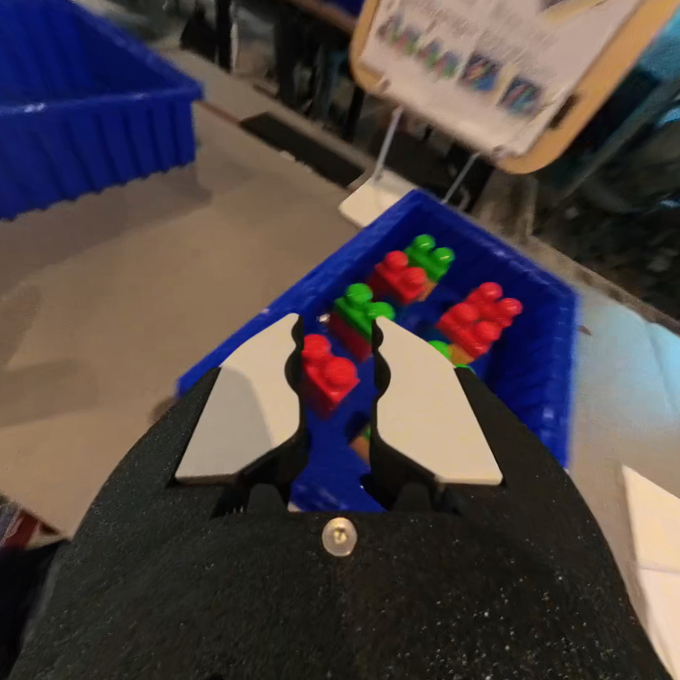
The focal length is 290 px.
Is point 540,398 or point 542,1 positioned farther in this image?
point 542,1

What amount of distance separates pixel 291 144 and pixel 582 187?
281.5cm

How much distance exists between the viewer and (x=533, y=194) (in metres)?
2.963

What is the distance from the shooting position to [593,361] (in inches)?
19.20

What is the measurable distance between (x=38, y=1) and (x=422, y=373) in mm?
724

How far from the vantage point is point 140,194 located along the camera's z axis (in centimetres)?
39.4

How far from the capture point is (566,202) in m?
2.613

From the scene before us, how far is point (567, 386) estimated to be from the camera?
287 mm

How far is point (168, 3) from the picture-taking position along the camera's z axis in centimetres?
283.6

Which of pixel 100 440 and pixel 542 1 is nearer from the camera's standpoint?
pixel 100 440

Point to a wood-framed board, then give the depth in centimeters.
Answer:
(489, 73), 38.4 centimeters

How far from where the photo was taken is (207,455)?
6.6 cm

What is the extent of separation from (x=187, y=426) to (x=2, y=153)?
414 mm

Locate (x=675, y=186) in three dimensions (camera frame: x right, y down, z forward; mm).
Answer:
(2425, -1111, 2059)

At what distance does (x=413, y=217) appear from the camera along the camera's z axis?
0.422m

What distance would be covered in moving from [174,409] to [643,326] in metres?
0.863

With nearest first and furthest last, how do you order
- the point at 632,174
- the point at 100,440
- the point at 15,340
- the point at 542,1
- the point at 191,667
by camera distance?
the point at 191,667 → the point at 100,440 → the point at 15,340 → the point at 542,1 → the point at 632,174

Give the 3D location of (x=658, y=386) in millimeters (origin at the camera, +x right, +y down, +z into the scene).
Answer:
(561, 83, 502)
